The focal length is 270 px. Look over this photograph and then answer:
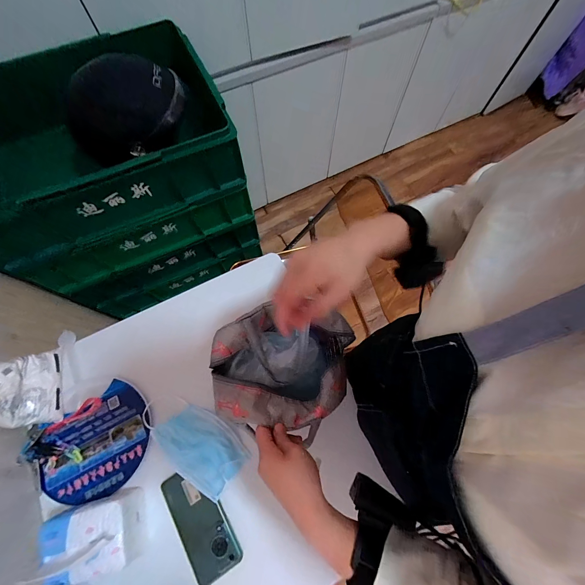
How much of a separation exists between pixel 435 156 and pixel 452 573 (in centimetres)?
189.5

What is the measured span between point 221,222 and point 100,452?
0.590 m

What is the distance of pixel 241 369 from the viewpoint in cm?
40.3

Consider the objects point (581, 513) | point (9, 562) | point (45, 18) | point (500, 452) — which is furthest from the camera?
point (45, 18)

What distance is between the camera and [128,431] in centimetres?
50.9

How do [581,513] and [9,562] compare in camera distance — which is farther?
[9,562]

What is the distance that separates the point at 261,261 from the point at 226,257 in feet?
1.166

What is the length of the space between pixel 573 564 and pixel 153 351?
612 millimetres

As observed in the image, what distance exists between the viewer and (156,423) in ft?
1.625

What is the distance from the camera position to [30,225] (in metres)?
0.533

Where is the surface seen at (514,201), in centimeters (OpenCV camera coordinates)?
(16.6, -6.8, 20.3)

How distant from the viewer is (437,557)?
26.7 cm

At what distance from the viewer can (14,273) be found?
2.065 ft

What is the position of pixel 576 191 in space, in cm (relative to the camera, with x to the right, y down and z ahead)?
(18.5, -6.6, 17.7)

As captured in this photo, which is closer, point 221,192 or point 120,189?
point 120,189

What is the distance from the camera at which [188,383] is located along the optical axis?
1.804ft

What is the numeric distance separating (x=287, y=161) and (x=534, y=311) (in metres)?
1.584

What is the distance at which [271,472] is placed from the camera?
1.073 ft

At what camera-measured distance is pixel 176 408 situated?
20.40 inches

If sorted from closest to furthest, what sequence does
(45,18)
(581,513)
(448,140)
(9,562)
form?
(581,513), (9,562), (45,18), (448,140)

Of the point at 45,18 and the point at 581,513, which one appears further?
the point at 45,18

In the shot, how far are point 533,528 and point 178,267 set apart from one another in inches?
36.79

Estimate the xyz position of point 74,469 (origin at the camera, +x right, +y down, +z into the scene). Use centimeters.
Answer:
(-39.2, 31.8, 48.8)
